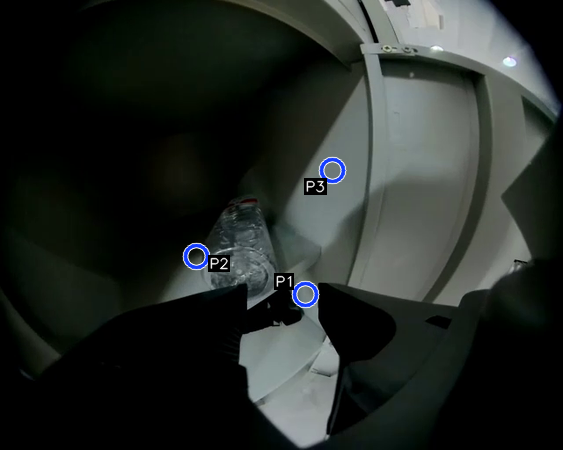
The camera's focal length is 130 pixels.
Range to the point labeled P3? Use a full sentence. The depth of the point labeled P3 is 0.129 metres.
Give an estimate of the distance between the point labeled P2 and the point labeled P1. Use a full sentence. The direct distance between the point labeled P2 and the point labeled P1 works out to 0.210 metres.
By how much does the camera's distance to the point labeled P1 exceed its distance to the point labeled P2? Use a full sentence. How much farther the point labeled P1 is than the point labeled P2 from the camera: 0.060 metres.
